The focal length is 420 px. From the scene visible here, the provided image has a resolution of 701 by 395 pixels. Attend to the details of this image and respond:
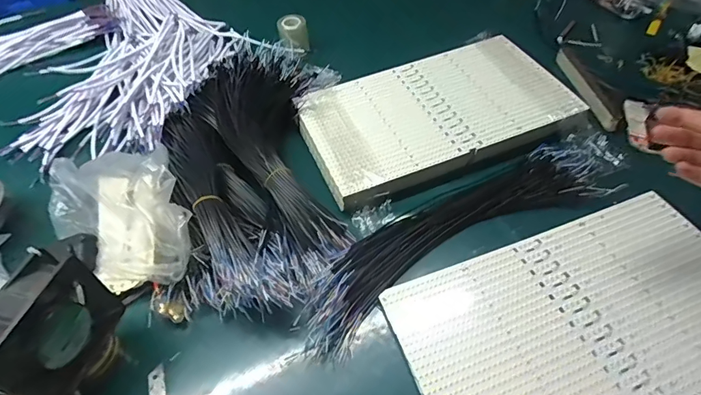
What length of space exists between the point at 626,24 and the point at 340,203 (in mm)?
671

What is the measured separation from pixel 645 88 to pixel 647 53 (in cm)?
8.2

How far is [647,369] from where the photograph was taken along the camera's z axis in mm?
435

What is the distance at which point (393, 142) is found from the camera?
2.051ft

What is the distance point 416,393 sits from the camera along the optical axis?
44.9 cm

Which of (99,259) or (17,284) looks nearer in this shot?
(17,284)

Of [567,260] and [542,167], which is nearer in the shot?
[567,260]

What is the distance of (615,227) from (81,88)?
0.834 meters

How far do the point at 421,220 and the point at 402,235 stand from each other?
0.127 feet

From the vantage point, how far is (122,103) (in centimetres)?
71.2

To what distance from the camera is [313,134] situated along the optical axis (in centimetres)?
64.4

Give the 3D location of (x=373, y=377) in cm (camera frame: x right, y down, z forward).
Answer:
(2.5, 19.6, 46.0)

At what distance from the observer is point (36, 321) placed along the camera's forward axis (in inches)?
15.33

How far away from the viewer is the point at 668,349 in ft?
1.465

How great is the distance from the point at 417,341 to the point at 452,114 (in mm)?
356

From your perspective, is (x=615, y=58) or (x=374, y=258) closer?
(x=374, y=258)

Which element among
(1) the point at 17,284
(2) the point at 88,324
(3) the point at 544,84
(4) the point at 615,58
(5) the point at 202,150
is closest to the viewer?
(1) the point at 17,284

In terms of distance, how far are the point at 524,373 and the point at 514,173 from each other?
28.1 cm

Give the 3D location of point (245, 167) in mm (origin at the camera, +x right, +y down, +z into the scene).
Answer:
(-144, -42, 581)

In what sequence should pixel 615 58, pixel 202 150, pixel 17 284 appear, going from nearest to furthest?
pixel 17 284 < pixel 202 150 < pixel 615 58

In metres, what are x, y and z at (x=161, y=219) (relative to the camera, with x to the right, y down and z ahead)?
(-0.229, 0.027, 0.512)

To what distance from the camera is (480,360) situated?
45.5 cm

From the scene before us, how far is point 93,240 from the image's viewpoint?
20.73 inches
